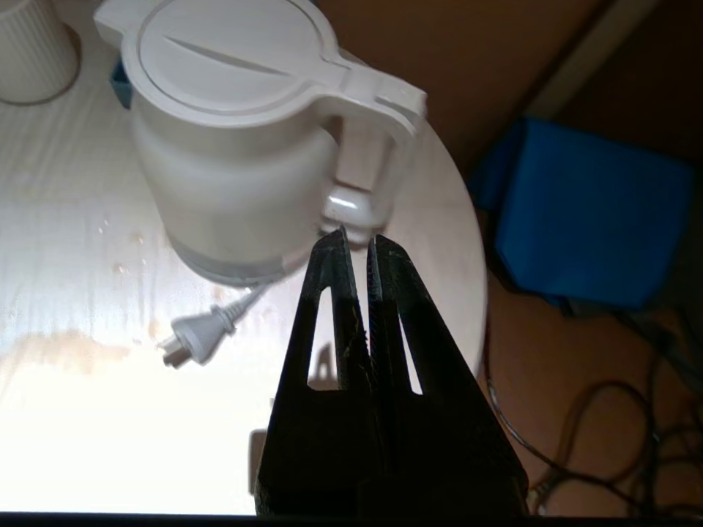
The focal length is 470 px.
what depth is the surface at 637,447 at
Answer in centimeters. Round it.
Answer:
69 centimeters
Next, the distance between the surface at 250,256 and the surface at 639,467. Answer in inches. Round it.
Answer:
26 inches
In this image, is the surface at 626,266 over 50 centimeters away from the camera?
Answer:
Yep
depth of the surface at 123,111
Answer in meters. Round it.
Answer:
0.45 meters
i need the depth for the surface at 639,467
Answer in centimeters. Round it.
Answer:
68 centimeters
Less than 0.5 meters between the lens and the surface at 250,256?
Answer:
Yep
